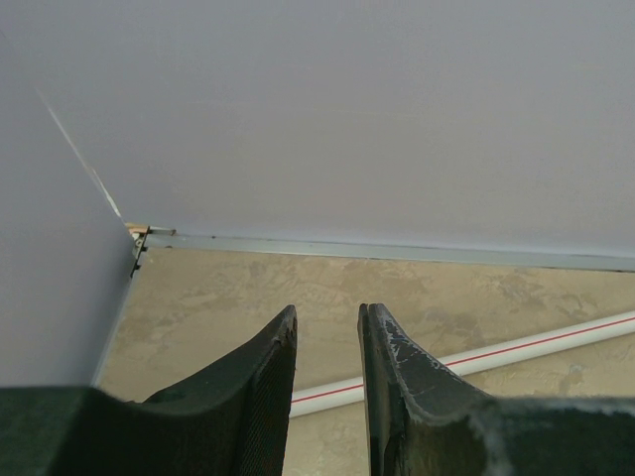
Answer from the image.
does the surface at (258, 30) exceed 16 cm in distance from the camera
yes
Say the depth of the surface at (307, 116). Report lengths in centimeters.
43.4 cm
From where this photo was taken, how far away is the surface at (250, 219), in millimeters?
581 mm
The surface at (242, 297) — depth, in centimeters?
55.4 cm
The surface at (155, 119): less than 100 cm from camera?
yes
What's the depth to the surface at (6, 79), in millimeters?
402 mm
